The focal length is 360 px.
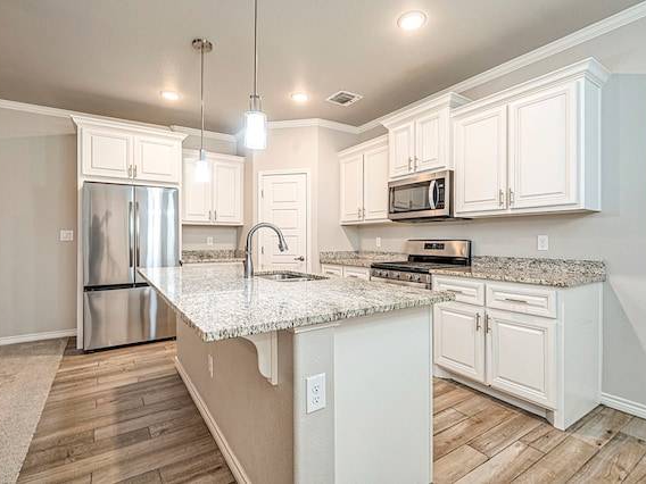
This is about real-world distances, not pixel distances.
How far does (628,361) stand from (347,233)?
9.87ft

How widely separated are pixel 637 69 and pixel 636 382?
2.01 metres

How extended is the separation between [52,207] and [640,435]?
214 inches

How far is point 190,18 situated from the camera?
2385 mm

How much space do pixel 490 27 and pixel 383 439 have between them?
266cm

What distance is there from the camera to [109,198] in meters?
3.63

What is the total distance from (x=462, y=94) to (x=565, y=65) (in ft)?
2.89

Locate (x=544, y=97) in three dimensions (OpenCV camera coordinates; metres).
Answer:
(1.50, -0.98, 2.38)

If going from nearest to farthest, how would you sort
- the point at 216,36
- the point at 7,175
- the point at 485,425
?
the point at 485,425, the point at 216,36, the point at 7,175

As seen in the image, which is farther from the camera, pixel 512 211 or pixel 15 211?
pixel 15 211

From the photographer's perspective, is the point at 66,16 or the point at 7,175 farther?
the point at 7,175

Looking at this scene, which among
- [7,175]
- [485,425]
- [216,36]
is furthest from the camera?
[7,175]

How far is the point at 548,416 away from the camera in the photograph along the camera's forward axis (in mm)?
2170

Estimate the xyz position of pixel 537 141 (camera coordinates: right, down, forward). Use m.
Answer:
(1.48, -0.70, 2.43)

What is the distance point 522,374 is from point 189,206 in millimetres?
3900

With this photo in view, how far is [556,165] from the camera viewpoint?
2336 mm

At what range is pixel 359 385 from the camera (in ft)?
4.48

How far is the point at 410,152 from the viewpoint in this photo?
3.37m

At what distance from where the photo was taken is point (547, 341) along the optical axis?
2.13 meters

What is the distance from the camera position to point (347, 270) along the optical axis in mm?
3863

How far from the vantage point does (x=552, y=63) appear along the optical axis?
2686mm

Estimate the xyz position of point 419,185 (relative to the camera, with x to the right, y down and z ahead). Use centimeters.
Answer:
(89, -52, 328)
